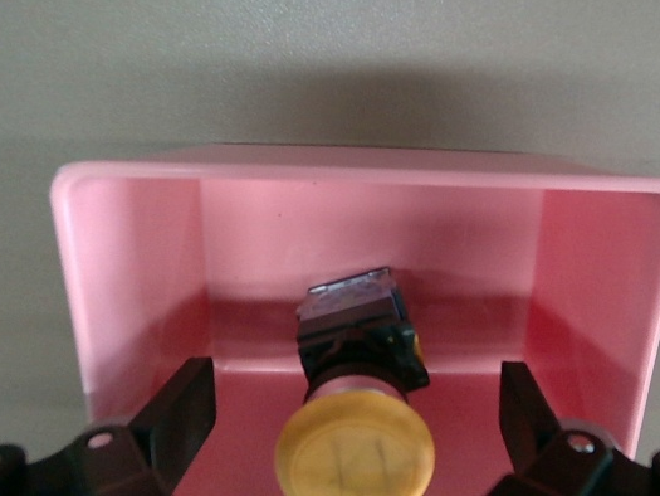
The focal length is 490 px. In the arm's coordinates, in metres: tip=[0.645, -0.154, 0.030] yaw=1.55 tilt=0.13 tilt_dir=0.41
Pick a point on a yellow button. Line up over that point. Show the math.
Yellow button: at (356, 456)
Where the gripper would land: (361, 325)
Error right in the image ≈ -0.001 m
Error up in the image ≈ 0.012 m, ignoring height (the point only appears below the landing spot because of the viewpoint)
Image right, in the arm's axes = (cos(yaw), sin(yaw)) = (cos(1.55), sin(1.55)) = (0.021, 1.000)
Image up, in the arm's axes = (-sin(yaw), cos(yaw)) = (-1.000, 0.021)
Move = error right * image right + error up * image up = -0.001 * (0.021, 1.000) + 0.012 * (-1.000, 0.021) = (-0.012, -0.001) m
Target = tip + move = (0.645, -0.154) + (-0.012, -0.001) = (0.633, -0.155) m
Distance to move = sqrt((-0.012)^2 + (-0.001)^2) = 0.012 m
Lined up before the move (within 0.02 m)? 0.012 < 0.02, so yes
